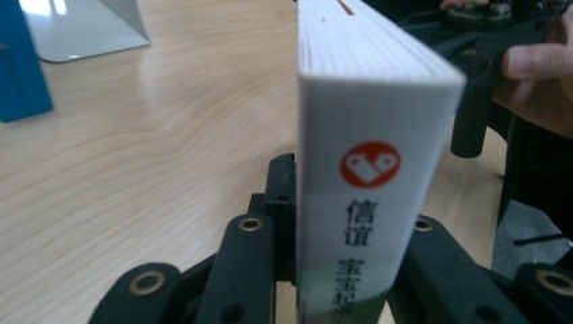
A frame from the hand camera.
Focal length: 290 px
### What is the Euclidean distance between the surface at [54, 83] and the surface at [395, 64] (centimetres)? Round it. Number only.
25

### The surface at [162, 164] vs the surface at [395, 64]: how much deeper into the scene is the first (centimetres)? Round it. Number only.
15

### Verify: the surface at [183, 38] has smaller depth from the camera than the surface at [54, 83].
no

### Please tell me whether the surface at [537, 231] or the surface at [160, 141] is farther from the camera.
surface at [537, 231]

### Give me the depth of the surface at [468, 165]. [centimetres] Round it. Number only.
32

